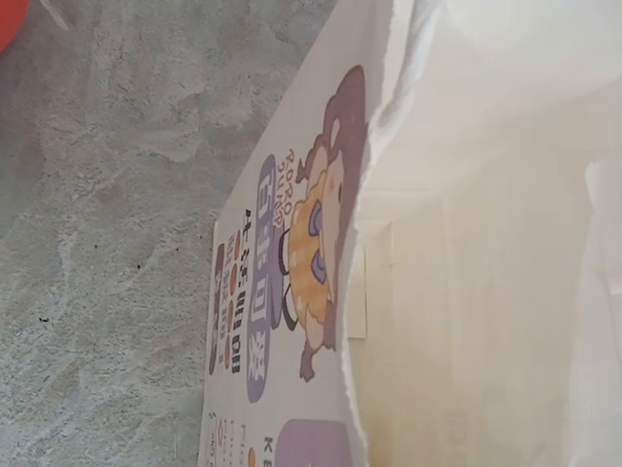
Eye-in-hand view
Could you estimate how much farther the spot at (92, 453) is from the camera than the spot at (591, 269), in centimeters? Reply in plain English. 10.4 cm behind.
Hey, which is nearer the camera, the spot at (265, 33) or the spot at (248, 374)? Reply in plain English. The spot at (248, 374) is the nearer one.
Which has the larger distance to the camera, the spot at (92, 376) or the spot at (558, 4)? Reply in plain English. The spot at (92, 376).
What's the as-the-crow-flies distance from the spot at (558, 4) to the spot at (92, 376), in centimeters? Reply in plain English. Around 29.5 cm, point to point.
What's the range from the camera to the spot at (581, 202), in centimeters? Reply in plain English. Estimated at 21.3 cm.
